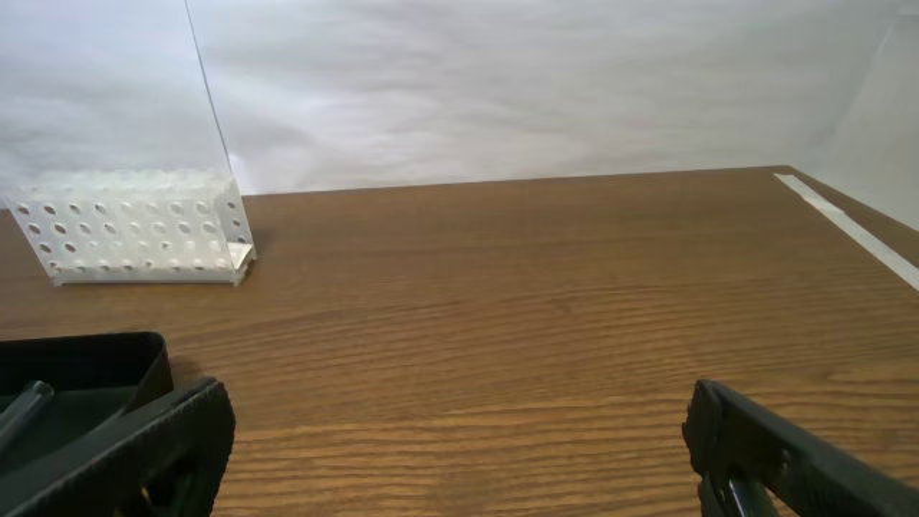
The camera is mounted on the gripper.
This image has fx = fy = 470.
Question: How far is the white rack @ (119, 224) from my fingertips?
Answer: 44.6 cm

